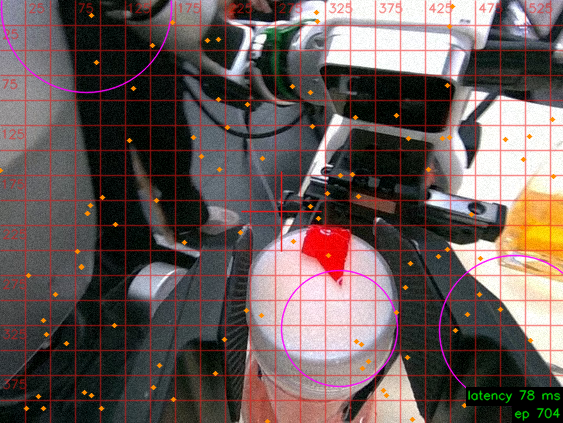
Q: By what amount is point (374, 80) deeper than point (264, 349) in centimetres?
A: It's 2.3 cm farther away.
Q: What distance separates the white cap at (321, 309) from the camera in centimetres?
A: Its depth is about 7.9 cm.
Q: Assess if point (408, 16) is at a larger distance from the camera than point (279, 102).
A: Nope
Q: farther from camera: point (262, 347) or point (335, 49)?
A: Point (335, 49) is further.
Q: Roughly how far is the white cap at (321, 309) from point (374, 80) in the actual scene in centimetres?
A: Around 6.7 cm.
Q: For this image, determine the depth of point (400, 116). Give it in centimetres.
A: Point (400, 116) sits about 11.8 cm away.
